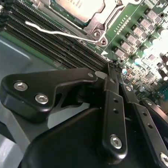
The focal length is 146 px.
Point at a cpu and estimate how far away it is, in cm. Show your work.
Position in the image: (80, 5)
Edge pixels: (62, 7), (103, 7)
Span in the image = 103 - 62 = 41 px
Actual span ≈ 4.1 cm
Distance = focal length · actual span / span in the image = 146 · 4.1 / 41 = 14.6 cm
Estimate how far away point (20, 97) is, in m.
0.067
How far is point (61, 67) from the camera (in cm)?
18.6
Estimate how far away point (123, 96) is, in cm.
11.4
